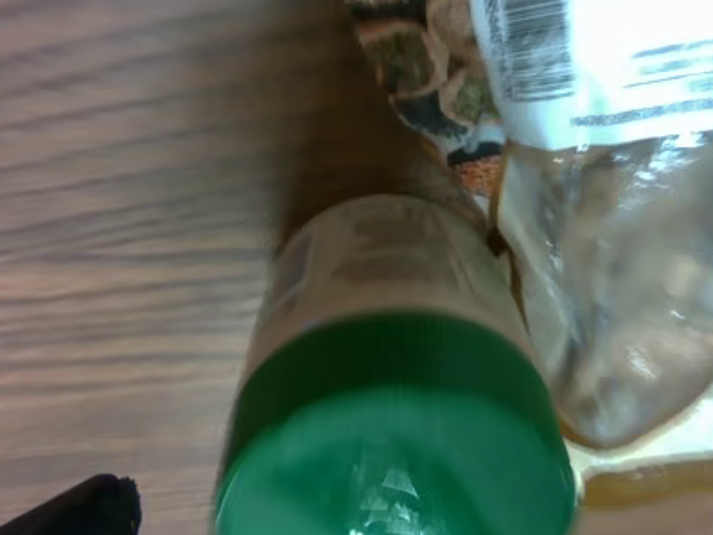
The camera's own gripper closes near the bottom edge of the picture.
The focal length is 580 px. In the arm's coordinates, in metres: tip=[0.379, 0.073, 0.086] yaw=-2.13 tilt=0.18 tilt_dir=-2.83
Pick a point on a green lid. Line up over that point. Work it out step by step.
Green lid: pixel (396, 494)
Spot straight below the gripper: (437, 499)
Offset right in the picture ≈ -0.006 m
Offset up in the picture ≈ 0.001 m
Picture right, in the arm's axes = (cos(yaw), sin(yaw)) = (cos(-2.13), sin(-2.13)) = (-0.531, -0.848)
Picture up, in the arm's axes = (-sin(yaw), cos(yaw)) = (0.848, -0.531)
Move = offset right · picture right + offset up · picture up = -0.006 · (-0.531, -0.848) + 0.001 · (0.848, -0.531) = (0.004, 0.005) m
Target = tip + move = (0.379, 0.073) + (0.004, 0.005) = (0.383, 0.078) m
Distance to move = √(0.004² + 0.005²) = 0.006 m
Lined up before moving (within 0.02 m)? 0.006 < 0.02, so yes
